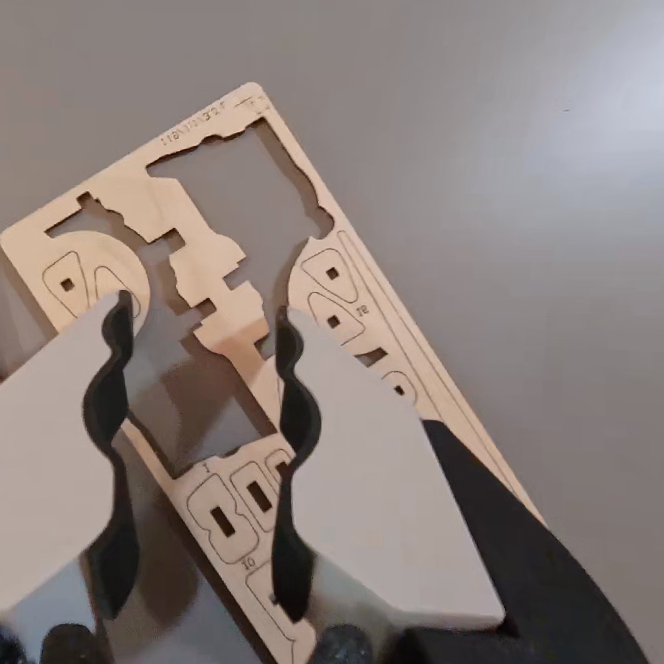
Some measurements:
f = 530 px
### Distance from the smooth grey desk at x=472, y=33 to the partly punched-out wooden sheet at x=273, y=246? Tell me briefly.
Approximately 9.5 centimetres.

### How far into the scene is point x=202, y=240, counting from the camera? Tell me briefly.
Depth: 15.4 centimetres.

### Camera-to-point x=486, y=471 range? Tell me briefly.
Close to 8.9 centimetres.

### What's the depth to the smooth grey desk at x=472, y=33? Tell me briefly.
Depth: 18.9 centimetres.

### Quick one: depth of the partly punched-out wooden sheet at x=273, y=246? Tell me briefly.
Approximately 16.3 centimetres.

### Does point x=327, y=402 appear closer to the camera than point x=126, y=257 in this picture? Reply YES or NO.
YES

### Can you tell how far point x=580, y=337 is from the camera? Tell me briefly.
Maybe 19.0 centimetres.

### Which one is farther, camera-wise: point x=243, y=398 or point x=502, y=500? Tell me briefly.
Point x=243, y=398, by depth.

